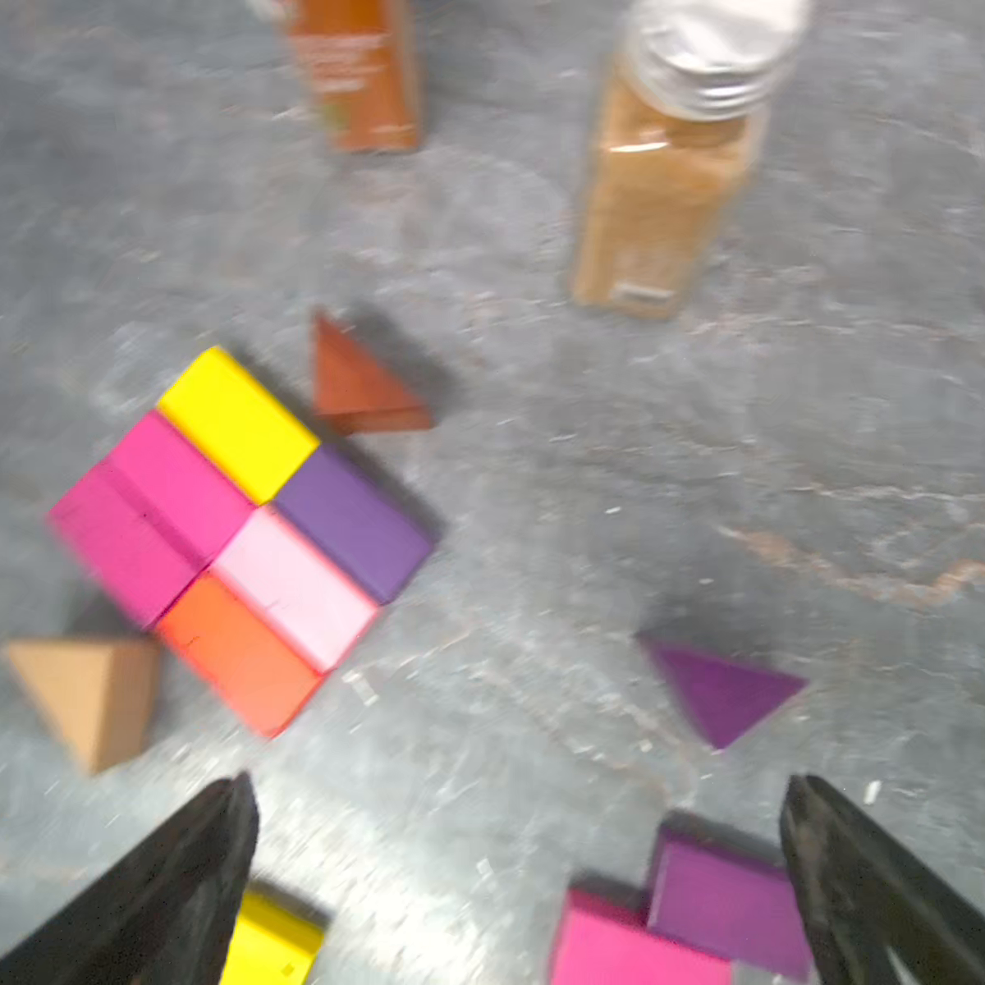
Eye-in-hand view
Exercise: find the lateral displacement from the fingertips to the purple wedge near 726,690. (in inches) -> Right by 2.8 inches.
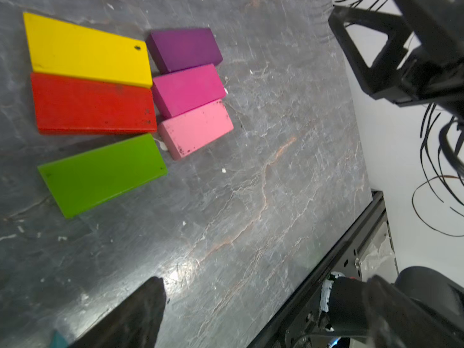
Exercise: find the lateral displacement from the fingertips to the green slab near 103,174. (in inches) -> Left by 3.8 inches.
